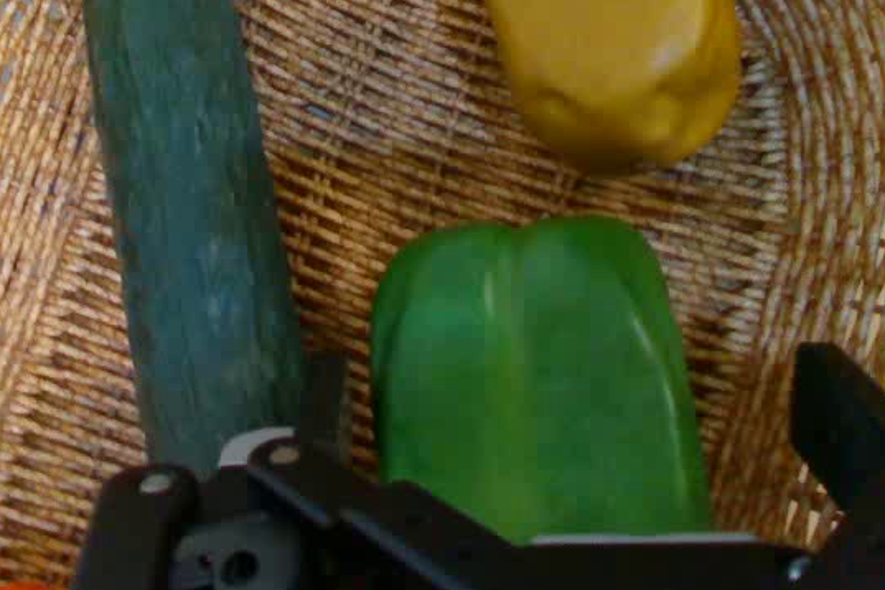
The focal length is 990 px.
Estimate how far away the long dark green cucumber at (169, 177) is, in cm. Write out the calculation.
Real span ~ 3.7 cm
Edges: (107, 187), (265, 163)
Apparent span = sqrt((265 - 107)**2 + (187 - 163)**2) = 160 px
Depth = focal length * real span / apparent span = 990 * 3.7 / 160 = 22.9 cm
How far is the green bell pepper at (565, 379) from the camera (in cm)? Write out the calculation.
Real span ~ 6.1 cm
Edges: (374, 395), (687, 370)
Apparent span = sqrt((687 - 374)**2 + (395 - 370)**2) = 314 px
Depth = focal length * real span / apparent span = 990 * 6.1 / 314 = 19.2 cm
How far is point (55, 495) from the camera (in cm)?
26.1
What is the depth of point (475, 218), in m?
0.26
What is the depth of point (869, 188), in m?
0.23
